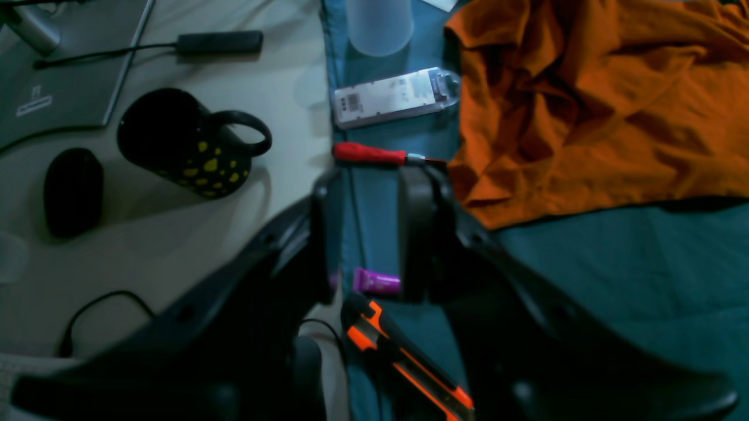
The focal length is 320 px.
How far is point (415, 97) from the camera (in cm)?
35.0
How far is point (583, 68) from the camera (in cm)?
30.7
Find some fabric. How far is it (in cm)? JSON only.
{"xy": [604, 100], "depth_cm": 30.7}
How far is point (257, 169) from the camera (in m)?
0.370
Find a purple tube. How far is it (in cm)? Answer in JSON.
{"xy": [373, 282], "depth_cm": 30.6}
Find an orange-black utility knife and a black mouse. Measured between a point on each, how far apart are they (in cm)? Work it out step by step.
Orange-black utility knife: pixel (375, 335), depth ≈ 28.9 cm
Black mouse: pixel (74, 182), depth ≈ 36.6 cm
Offset across the image ≈ 38.3 cm
Depth offset = 36.6 - 28.9 = 7.7 cm
Distance = sqrt(offset across the image^2 + depth offset^2) = sqrt(38.3^2 + 7.7^2) = 39.1 cm
